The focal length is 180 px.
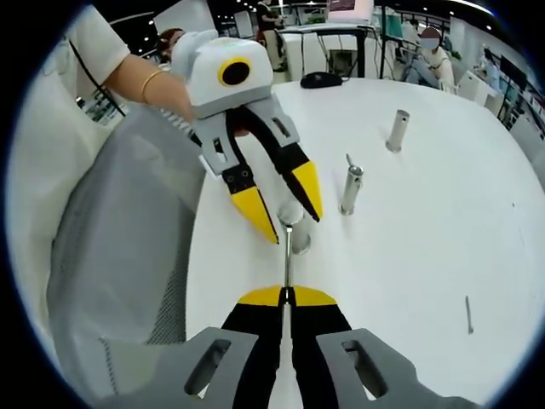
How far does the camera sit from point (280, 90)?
1.280 ft

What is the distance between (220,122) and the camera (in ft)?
0.464

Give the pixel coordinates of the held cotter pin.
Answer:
(289, 256)

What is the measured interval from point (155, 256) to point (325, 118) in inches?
13.82

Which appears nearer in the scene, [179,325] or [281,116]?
[281,116]

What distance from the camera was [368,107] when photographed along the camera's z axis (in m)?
0.298

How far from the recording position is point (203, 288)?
0.169 meters

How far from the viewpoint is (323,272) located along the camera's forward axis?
0.161 metres

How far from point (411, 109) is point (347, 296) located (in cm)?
41.1

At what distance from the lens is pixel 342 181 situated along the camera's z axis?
21.3 cm

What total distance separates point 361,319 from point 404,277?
0.199 ft

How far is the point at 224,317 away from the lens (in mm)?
150

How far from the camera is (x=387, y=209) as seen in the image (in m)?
0.182

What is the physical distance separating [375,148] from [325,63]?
6.152ft

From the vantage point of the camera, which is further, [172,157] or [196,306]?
[172,157]

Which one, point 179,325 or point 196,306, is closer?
point 196,306

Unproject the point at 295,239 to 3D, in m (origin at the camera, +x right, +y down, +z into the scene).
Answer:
(0.011, 0.026, 0.146)

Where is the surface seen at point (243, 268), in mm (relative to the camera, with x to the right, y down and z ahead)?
(-40, 63, 176)
